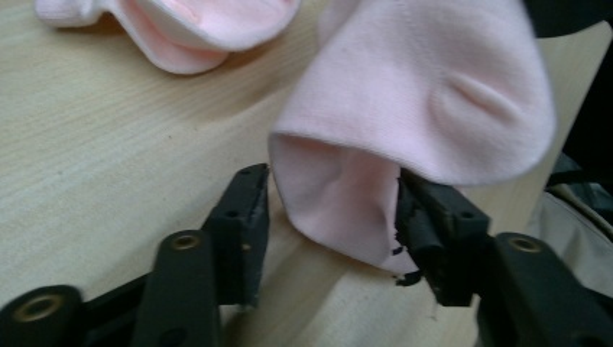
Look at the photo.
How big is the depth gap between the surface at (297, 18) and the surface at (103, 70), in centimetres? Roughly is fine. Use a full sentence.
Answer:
The surface at (297, 18) is more remote from the camera than the surface at (103, 70) by 5 centimeters.
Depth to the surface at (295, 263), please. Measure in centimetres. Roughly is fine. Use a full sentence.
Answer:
From the look of it, the surface at (295, 263) is 11 centimeters from the camera.
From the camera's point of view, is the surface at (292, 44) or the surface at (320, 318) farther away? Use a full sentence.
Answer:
Between the surface at (320, 318) and the surface at (292, 44), the object deeper in the scene is the surface at (292, 44).
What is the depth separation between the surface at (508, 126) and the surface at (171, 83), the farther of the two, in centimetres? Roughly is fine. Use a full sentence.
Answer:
The depth offset of the surface at (171, 83) relative to the surface at (508, 126) is 6 centimeters.
